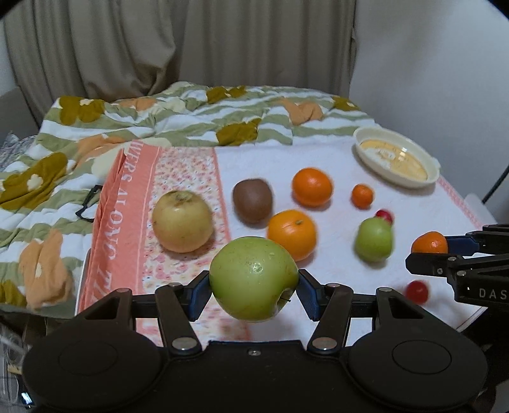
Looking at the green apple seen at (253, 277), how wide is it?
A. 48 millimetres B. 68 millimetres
A
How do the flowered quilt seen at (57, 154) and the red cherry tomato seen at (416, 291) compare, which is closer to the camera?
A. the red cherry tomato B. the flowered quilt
A
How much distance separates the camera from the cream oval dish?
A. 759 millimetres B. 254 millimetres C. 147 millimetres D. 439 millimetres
D
